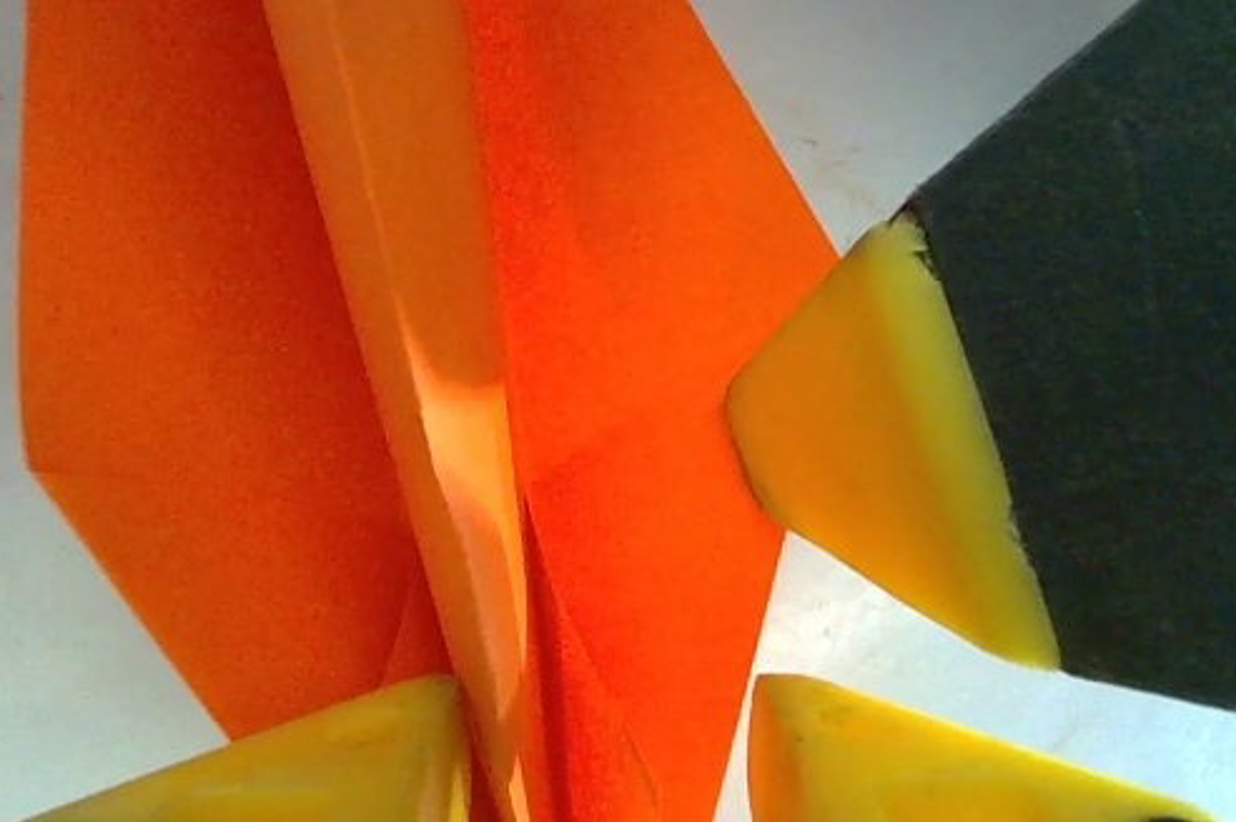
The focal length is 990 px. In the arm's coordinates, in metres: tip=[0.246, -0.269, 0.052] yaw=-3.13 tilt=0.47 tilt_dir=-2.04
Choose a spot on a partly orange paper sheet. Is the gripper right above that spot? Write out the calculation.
Partly orange paper sheet: pixel (517, 191)
Going straight down, the gripper lands at: (561, 645)
Offset right in the picture ≈ -0.003 m
Offset up in the picture ≈ 0.054 m
Picture right, in the arm's axes = (cos(yaw), sin(yaw)) = (cos(-3.13), sin(-3.13)) = (-1.000, -0.012)
Picture up, in the arm's axes = (-sin(yaw), cos(yaw)) = (0.012, -1.000)
Move = offset right × picture right + offset up × picture up = -0.003 × (-1.000, -0.012) + 0.054 × (0.012, -1.000) = (0.004, -0.054) m
Target = tip + move = (0.246, -0.269) + (0.004, -0.054) = (0.250, -0.323) m
Length of the move = √(0.004² + (-0.054)²) = 0.054 m
Lined up (within 0.02 m)? 0.054 ≥ 0.02, so no
